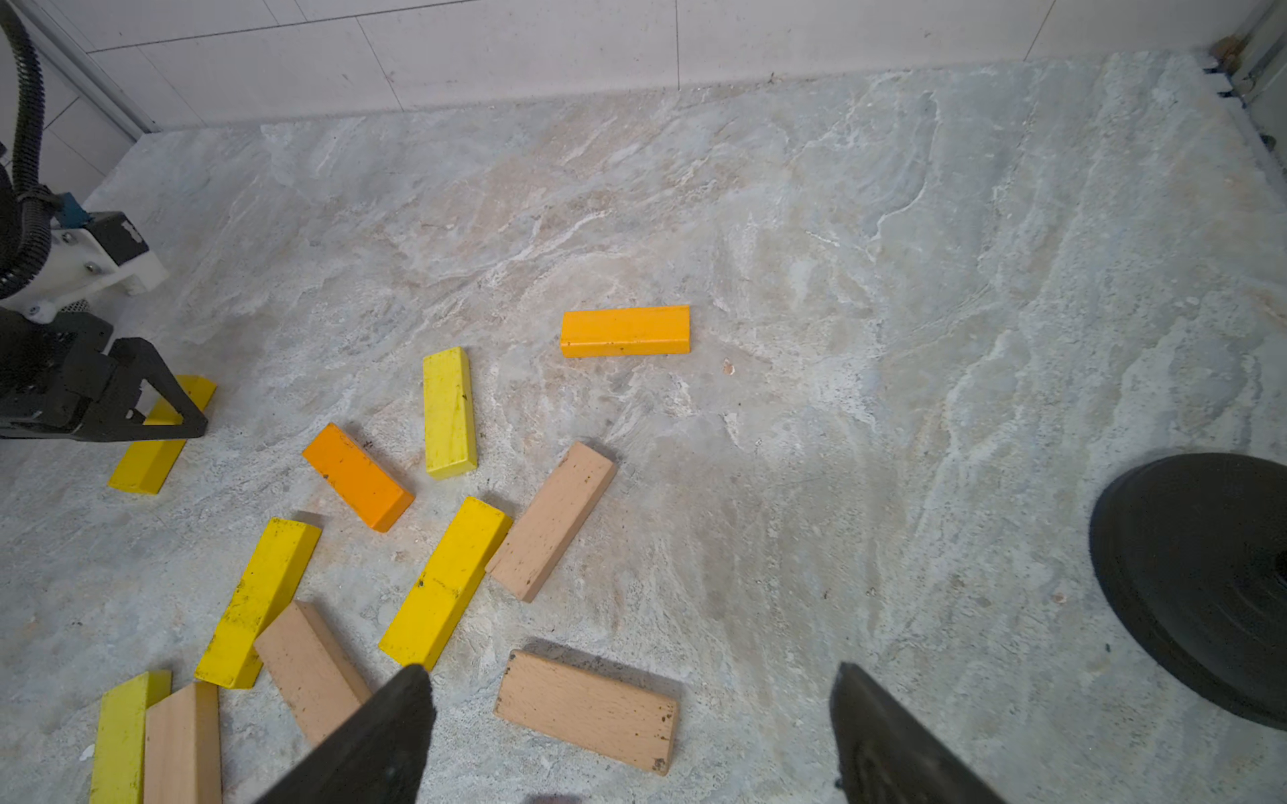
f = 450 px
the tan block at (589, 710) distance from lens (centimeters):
22
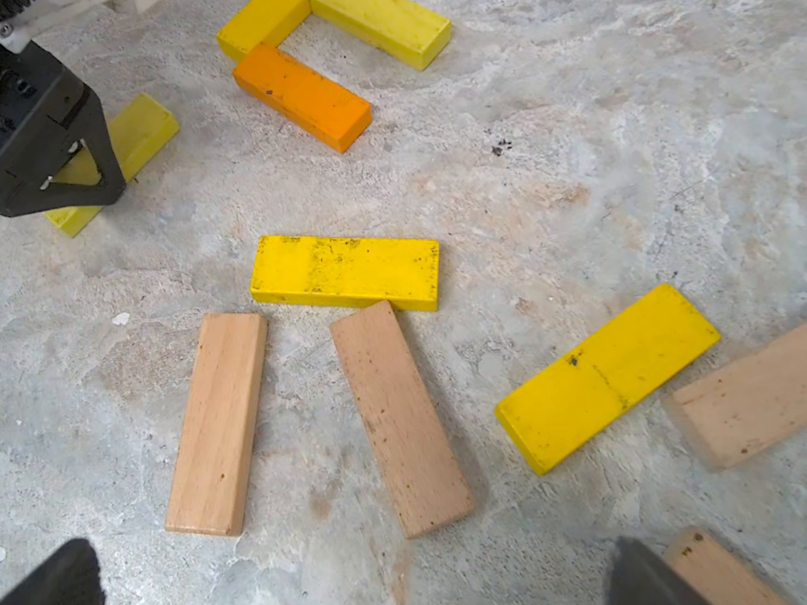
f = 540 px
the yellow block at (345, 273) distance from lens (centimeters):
26
